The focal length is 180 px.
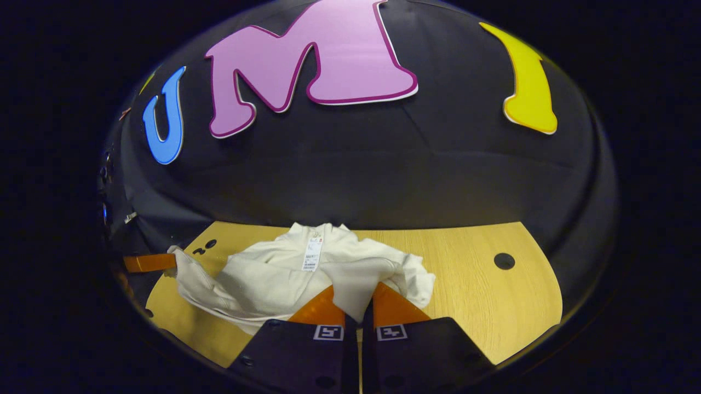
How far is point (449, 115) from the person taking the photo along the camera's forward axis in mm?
205

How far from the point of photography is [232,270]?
32.5cm

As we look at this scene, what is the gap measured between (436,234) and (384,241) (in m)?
0.132

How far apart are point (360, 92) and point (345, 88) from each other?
0.021m

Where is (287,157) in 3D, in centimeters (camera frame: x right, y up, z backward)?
(-11.8, 9.1, -29.9)

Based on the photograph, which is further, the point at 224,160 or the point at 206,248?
the point at 206,248

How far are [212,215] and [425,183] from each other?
733mm

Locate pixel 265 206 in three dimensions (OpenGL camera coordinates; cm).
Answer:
(-22.8, -1.4, -42.7)

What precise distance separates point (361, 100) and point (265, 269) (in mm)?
419

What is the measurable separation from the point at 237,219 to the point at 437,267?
0.620 metres

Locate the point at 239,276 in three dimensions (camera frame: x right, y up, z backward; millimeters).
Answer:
(-262, -198, -312)

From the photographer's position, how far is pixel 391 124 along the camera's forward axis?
0.768 feet

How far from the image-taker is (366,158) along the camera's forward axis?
0.286m

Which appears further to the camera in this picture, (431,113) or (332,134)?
(332,134)

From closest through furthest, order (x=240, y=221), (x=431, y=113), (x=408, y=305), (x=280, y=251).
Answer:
(x=408, y=305) < (x=431, y=113) < (x=280, y=251) < (x=240, y=221)

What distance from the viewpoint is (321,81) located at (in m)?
0.186

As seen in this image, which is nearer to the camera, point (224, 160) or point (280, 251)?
point (224, 160)

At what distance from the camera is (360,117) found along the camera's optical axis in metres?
0.230

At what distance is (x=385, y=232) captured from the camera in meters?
0.427

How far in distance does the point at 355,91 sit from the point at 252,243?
1.670 feet

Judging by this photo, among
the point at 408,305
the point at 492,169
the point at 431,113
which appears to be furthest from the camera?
the point at 492,169

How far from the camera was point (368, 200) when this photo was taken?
14.20 inches

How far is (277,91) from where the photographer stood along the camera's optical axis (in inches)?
7.56
